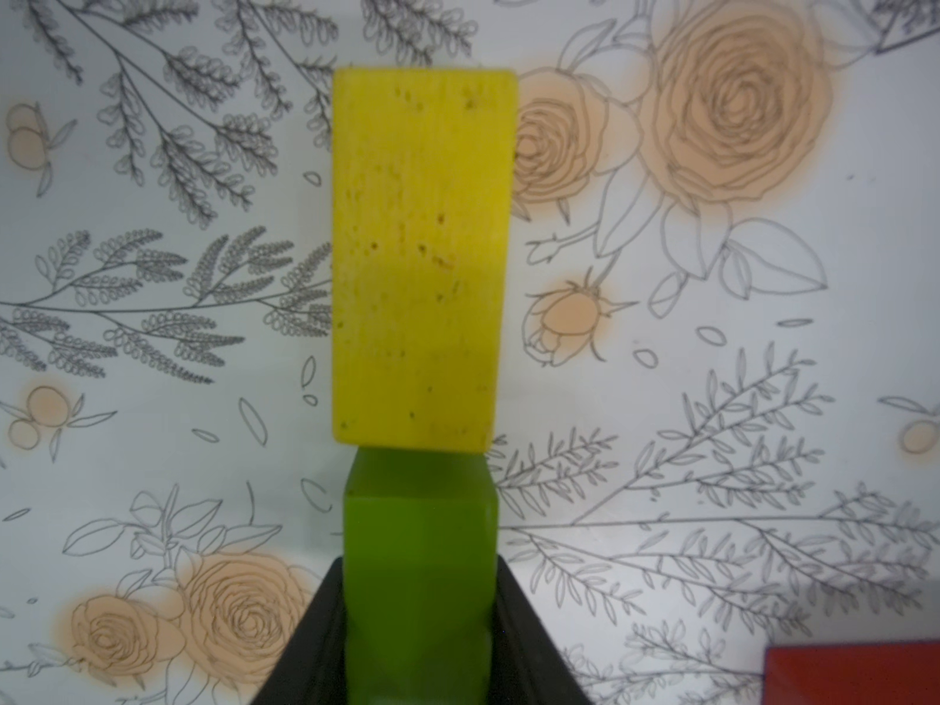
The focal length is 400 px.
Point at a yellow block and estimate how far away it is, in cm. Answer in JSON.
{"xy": [423, 145], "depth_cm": 6.3}
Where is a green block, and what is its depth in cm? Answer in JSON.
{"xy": [419, 500], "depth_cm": 7.6}
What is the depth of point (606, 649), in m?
0.111
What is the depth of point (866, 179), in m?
0.087
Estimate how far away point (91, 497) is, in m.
0.110
